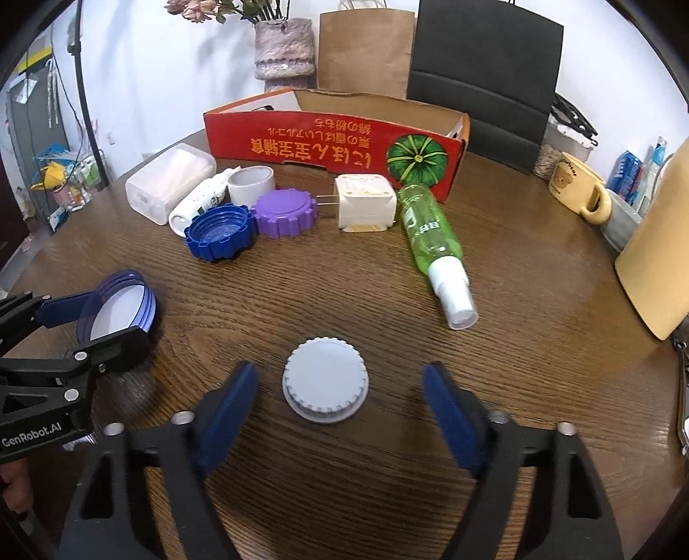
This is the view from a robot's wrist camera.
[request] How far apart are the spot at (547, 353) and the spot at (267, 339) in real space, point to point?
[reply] 18.1 cm
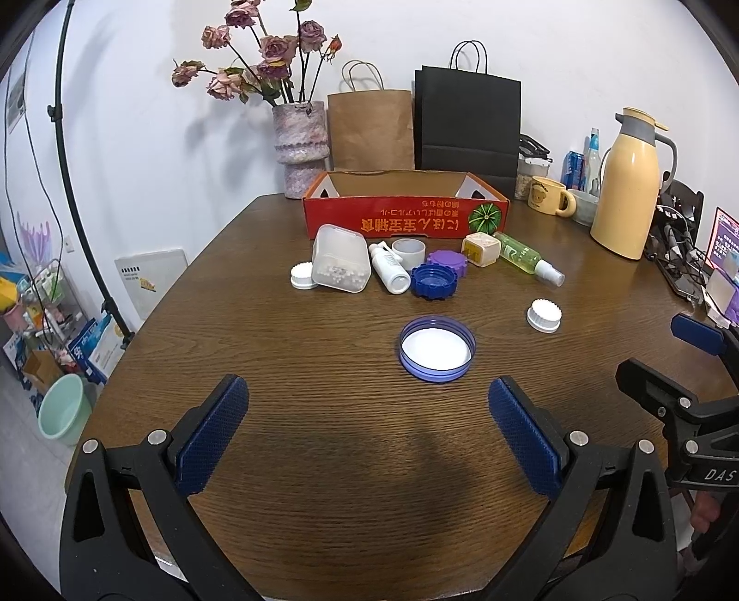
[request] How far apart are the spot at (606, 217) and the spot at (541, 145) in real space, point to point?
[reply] 32.1 cm
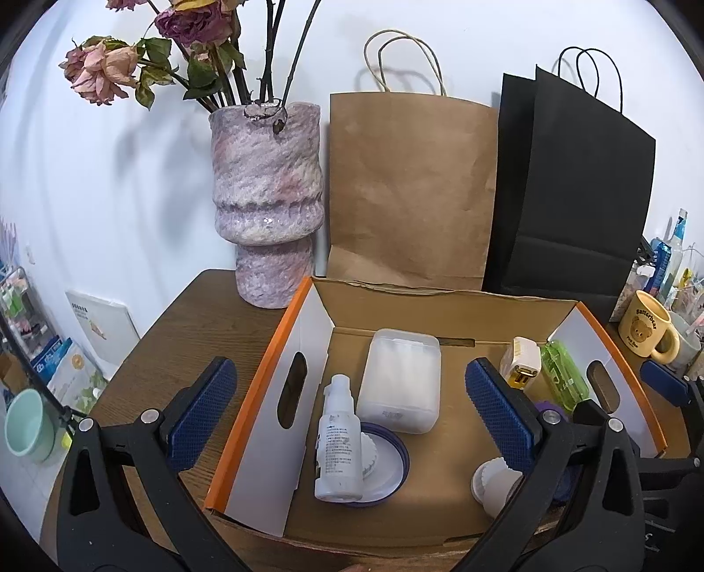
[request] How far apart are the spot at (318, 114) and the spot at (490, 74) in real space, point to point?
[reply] 24.1 cm
